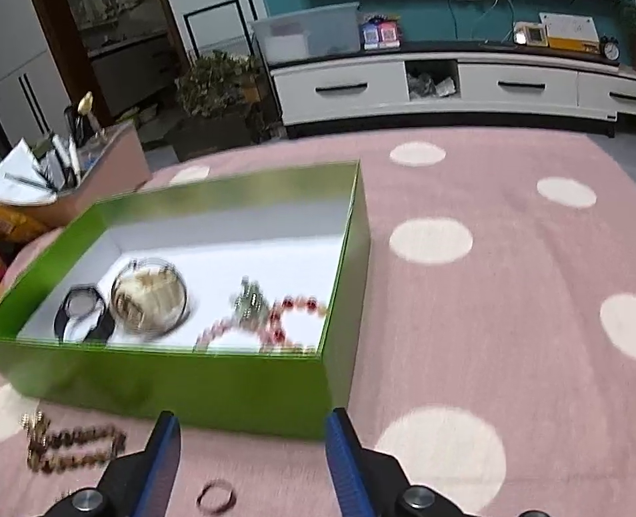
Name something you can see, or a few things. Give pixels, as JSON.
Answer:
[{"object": "beaded bracelet", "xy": [75, 447]}]

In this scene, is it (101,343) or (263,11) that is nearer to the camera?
(101,343)

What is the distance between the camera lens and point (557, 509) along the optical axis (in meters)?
0.149

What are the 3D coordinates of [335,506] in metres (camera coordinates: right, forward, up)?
(0.012, 0.175, -0.120)

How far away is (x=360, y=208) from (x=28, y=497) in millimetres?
310

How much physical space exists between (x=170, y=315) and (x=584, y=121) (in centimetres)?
208.8

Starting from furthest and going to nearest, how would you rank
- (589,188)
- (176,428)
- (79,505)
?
(589,188) → (176,428) → (79,505)

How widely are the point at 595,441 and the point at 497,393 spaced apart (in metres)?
0.068

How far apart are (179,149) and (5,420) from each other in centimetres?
176.8

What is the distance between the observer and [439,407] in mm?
215

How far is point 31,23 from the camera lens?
1877mm

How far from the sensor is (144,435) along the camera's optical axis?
0.224 m

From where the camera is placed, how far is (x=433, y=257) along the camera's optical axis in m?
0.328

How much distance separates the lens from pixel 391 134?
575 mm

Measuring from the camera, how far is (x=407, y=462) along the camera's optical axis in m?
0.190

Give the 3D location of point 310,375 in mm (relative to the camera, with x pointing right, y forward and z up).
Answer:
(-3, 171, -50)

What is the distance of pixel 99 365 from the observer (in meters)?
0.200

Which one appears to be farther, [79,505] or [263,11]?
[263,11]
